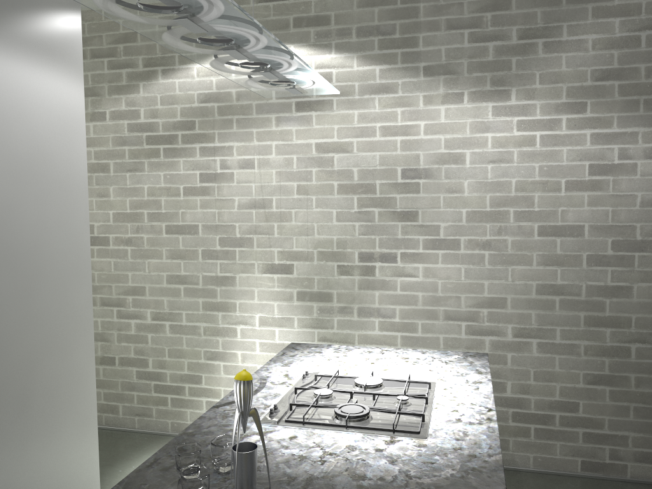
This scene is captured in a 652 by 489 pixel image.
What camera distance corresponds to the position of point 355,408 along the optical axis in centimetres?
173

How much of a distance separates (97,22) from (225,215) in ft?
5.35

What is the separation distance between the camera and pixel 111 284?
4047mm

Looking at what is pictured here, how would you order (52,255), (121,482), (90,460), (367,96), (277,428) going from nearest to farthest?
(121,482), (277,428), (52,255), (90,460), (367,96)

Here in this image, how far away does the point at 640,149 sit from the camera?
3.16m

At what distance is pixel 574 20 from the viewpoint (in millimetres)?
3193

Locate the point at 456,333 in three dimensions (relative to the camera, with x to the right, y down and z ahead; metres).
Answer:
(0.81, 0.55, 3.48)

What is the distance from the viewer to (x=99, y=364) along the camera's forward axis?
4.12 metres

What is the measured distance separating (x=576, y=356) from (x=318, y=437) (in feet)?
7.51

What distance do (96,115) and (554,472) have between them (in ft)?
12.5

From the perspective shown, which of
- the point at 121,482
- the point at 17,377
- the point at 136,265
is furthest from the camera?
the point at 136,265

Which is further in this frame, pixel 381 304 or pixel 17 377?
pixel 381 304

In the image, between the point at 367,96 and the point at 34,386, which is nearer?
the point at 34,386

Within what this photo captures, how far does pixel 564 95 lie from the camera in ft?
10.6

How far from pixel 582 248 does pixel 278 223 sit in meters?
1.86

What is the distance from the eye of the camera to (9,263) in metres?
2.30

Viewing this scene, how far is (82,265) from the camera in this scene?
2.73m

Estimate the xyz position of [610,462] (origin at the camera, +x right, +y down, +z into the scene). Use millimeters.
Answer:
(1677, 1284, 3324)

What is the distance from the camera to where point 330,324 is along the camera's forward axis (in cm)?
367

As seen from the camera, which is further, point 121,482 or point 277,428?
point 277,428

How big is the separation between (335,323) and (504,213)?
1254mm

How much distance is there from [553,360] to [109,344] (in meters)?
3.01

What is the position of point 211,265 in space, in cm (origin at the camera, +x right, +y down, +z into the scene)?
(-78, 14, 385)
